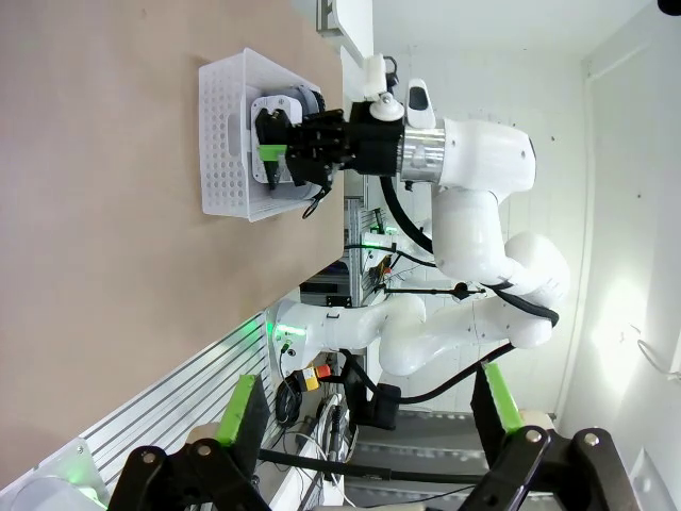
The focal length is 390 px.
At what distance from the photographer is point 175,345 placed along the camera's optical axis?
426 mm

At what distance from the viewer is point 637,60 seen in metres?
1.776

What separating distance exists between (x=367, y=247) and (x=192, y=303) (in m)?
1.642

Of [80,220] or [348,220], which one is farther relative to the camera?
[348,220]

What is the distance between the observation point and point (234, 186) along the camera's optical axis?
0.449 metres

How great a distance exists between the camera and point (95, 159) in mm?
298

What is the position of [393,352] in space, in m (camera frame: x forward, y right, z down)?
(0.892, 0.125, 0.217)

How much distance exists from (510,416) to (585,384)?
374.6 cm

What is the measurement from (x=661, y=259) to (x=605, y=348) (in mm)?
1066

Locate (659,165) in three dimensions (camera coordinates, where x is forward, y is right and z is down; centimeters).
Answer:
(180.8, 203.9, -61.4)

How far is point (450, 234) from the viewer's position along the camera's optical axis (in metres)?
0.496

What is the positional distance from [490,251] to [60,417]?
1.727 feet

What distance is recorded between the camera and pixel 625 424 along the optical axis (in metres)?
2.114

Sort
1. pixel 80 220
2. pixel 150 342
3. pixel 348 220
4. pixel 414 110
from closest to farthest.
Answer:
pixel 80 220
pixel 150 342
pixel 414 110
pixel 348 220

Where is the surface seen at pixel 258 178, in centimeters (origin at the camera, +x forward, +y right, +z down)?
(59.3, -13.1, -13.2)

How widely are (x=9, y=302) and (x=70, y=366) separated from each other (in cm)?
8.7

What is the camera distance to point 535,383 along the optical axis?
3.496 metres

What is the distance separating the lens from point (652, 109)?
1.758 metres

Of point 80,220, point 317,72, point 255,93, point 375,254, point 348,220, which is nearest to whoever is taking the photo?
point 80,220

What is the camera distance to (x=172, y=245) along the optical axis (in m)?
0.419

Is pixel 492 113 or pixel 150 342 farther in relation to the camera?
pixel 492 113

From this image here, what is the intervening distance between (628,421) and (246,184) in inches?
118.46

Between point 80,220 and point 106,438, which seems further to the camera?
point 106,438
